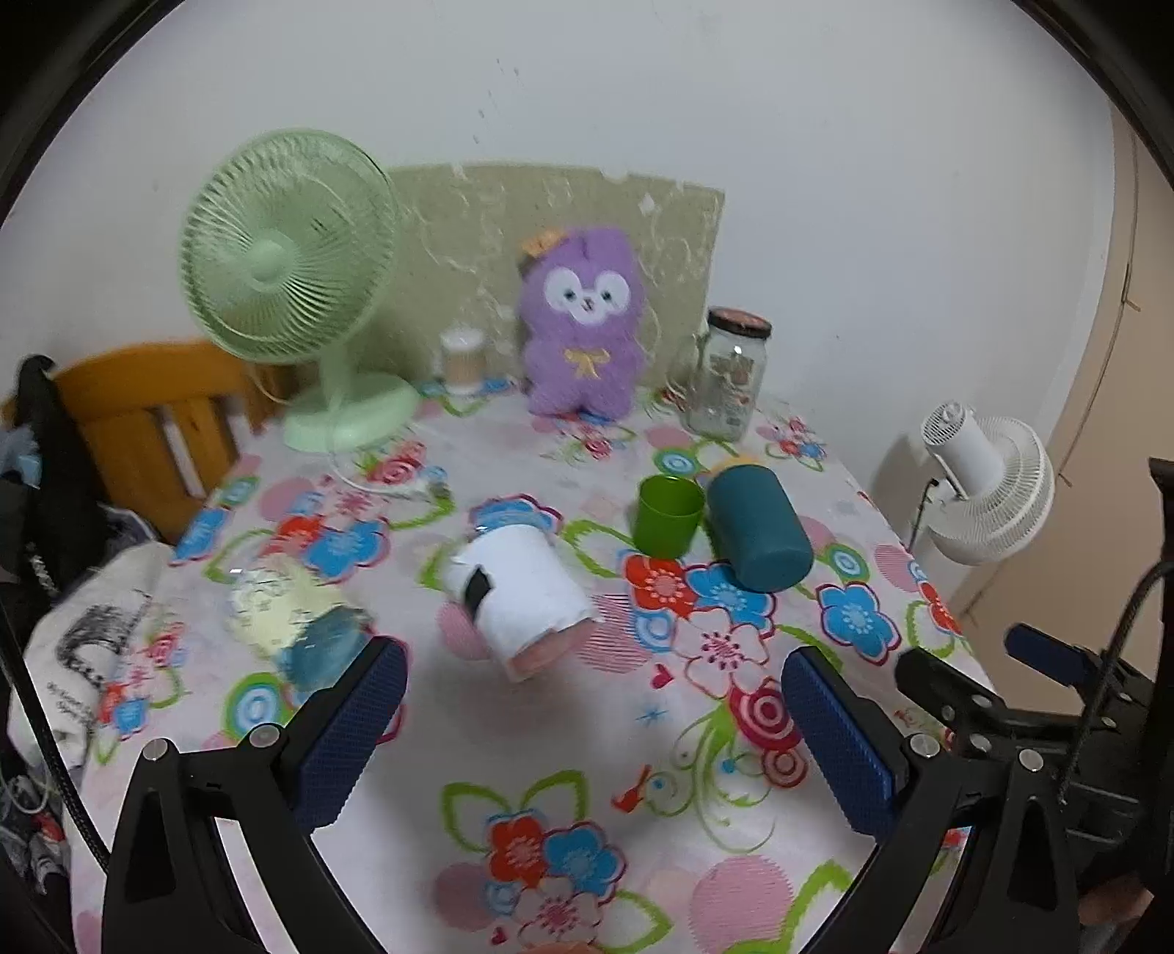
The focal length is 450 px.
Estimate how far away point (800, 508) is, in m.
0.420
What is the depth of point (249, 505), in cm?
33.9
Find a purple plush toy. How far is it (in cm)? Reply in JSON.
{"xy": [580, 306], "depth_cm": 44.6}
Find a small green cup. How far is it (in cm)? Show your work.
Pixel: (666, 494)
Opposite edges: (662, 558), (674, 476)
Apparent size = √((674 − 662)² + (558 − 476)²) = 83 px
Actual size ≈ 6.6 cm
Depth = focal length × actual size ÷ apparent size = 450 × 6.6 ÷ 83 = 35.8 cm
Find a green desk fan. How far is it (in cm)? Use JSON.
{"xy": [287, 240], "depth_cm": 24.4}
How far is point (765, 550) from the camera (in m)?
0.300
